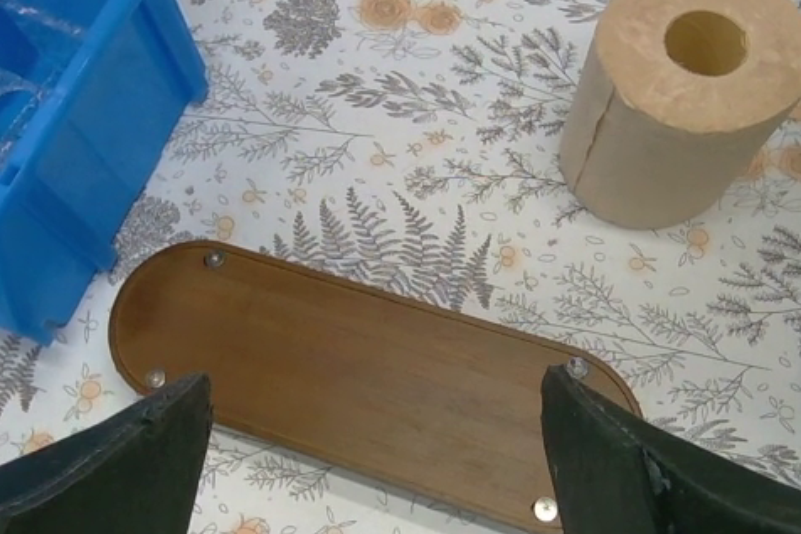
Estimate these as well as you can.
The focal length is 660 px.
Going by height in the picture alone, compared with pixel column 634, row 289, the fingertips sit lower.
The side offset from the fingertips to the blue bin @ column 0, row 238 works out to 18.8 centimeters left.
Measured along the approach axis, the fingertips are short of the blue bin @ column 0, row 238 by 15.2 centimeters.
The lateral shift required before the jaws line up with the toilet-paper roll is 17.0 centimeters right.
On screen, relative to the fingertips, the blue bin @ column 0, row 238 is higher.
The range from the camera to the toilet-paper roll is 34.4 centimeters.
